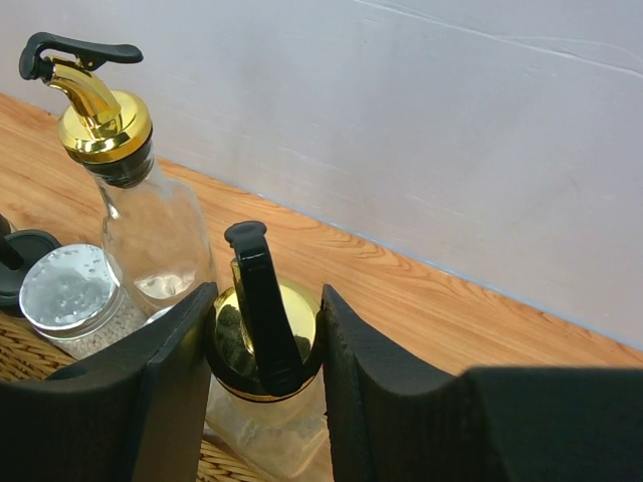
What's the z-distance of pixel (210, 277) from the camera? 0.240 m
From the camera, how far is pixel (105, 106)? 0.150 m
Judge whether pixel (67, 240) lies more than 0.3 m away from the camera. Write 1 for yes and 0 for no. 1
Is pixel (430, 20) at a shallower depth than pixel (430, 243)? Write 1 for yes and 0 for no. 1
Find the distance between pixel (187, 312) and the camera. 0.111 m
